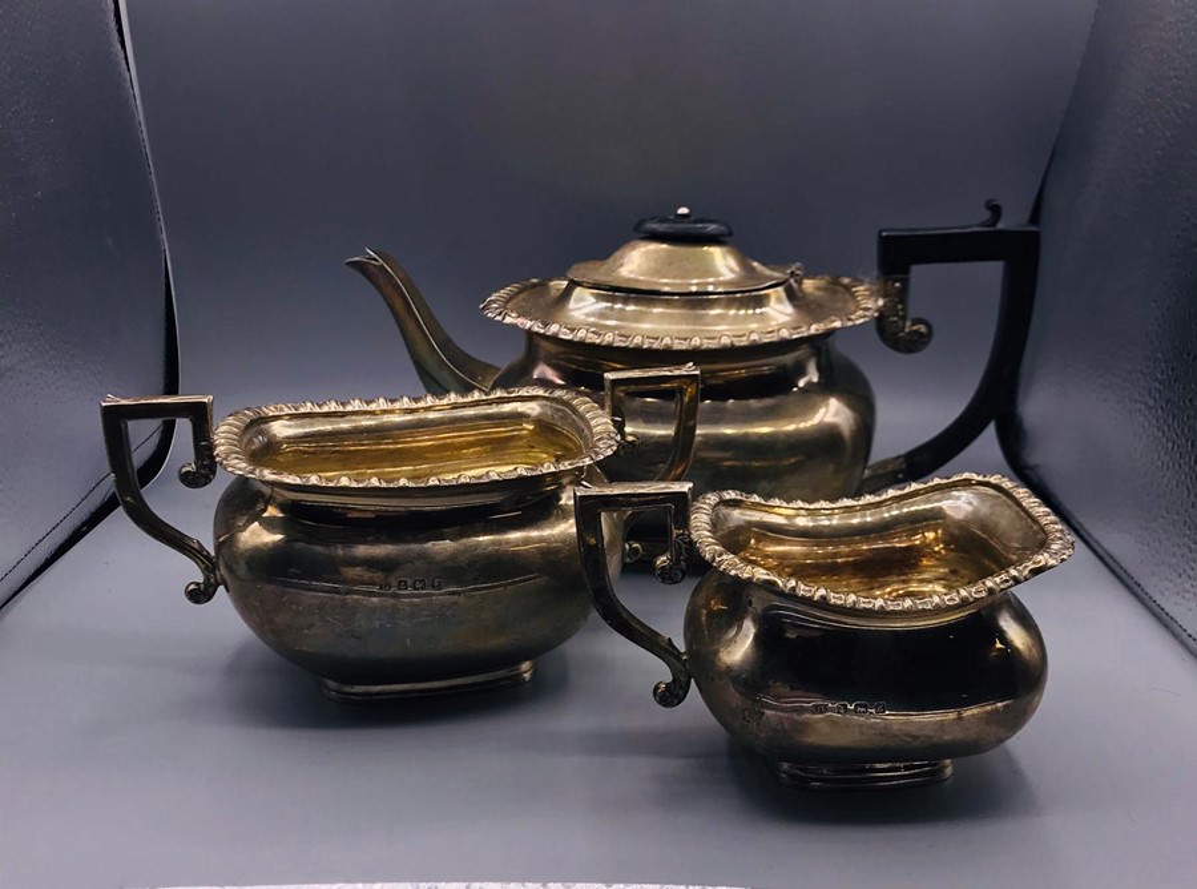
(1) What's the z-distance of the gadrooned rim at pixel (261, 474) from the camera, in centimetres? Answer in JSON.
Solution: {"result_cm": 65.3}
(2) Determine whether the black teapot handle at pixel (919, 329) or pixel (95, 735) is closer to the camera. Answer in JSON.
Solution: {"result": "pixel (95, 735)"}
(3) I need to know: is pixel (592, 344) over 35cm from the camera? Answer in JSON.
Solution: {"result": true}
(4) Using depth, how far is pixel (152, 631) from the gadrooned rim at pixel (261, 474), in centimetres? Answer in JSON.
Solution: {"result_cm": 12.9}
